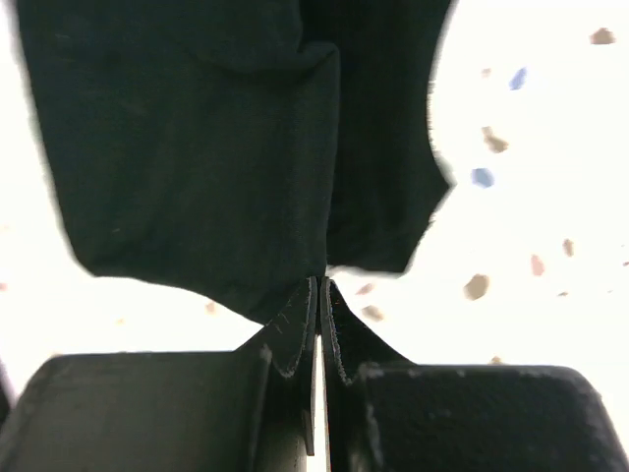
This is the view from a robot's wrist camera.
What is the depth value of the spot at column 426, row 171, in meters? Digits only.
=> 0.229
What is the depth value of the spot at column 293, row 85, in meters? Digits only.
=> 0.192
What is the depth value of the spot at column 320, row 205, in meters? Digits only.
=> 0.201
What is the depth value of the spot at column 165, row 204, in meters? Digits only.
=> 0.234
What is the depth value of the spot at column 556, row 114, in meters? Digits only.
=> 0.215
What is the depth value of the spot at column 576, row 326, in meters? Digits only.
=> 0.249
